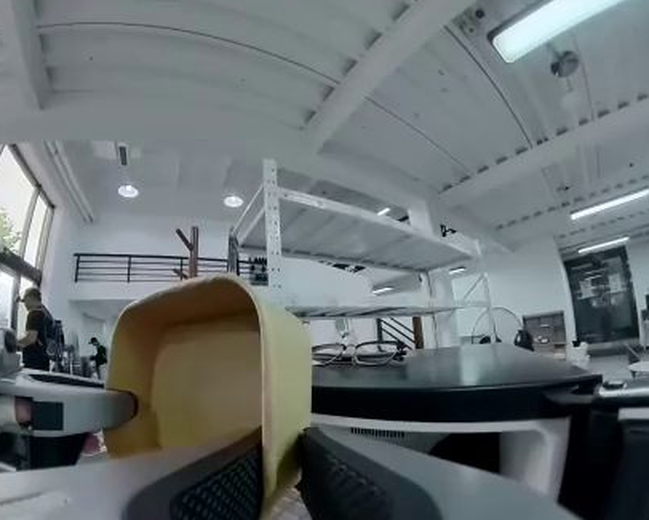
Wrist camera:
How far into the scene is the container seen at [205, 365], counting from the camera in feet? The camera is 0.4 feet from the container seen at [205, 365].
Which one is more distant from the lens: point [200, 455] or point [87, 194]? point [87, 194]
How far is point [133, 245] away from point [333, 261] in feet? It comes to 20.3 feet.
